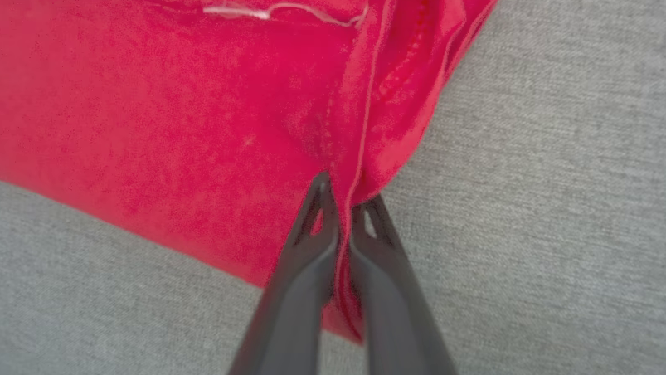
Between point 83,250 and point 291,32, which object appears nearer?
point 291,32

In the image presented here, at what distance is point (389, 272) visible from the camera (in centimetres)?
7.5

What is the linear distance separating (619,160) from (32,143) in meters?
0.216

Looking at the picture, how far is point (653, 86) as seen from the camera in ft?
0.400

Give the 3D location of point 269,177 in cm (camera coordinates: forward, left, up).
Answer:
(14.5, 2.3, 0.3)

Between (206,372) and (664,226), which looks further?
(206,372)

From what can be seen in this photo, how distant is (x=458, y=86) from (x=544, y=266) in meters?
0.064

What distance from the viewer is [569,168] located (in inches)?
5.07

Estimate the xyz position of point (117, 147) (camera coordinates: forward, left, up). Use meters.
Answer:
(0.157, 0.084, 0.016)

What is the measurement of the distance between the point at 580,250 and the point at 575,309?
0.75 inches

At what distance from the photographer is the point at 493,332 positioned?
0.456 ft

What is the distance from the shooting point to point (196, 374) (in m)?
0.166

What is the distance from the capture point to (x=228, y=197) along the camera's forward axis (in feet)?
0.489

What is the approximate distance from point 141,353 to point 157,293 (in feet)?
0.089

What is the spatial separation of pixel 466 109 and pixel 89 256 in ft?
0.525

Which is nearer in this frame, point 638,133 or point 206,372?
point 638,133

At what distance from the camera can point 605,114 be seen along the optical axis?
0.411 feet

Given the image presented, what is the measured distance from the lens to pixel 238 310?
15.9cm

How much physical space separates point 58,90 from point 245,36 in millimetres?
83

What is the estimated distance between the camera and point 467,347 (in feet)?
0.463

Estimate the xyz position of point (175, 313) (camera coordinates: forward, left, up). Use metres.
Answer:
(0.165, 0.062, -0.049)
